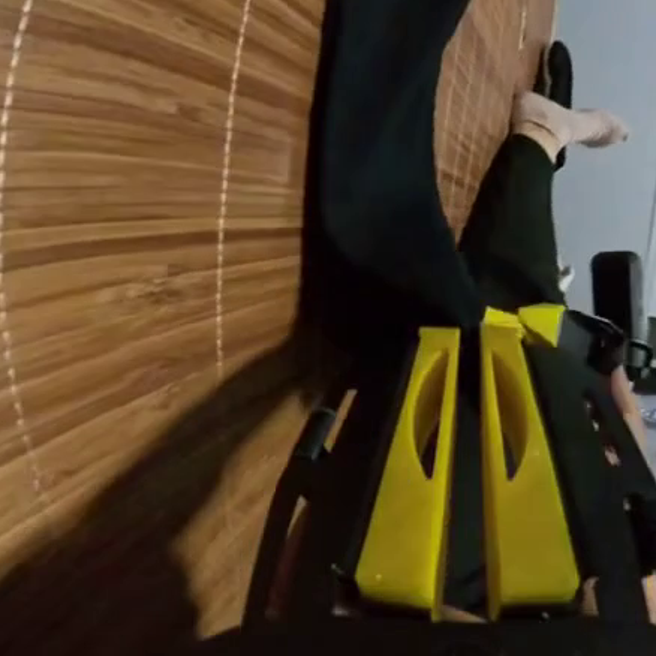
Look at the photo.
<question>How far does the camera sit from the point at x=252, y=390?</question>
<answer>about 203 mm</answer>
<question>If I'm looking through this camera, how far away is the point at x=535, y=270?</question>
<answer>about 538 mm</answer>
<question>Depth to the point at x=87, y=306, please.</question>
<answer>about 120 mm</answer>
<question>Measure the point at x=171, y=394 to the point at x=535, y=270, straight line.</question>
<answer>about 525 mm</answer>
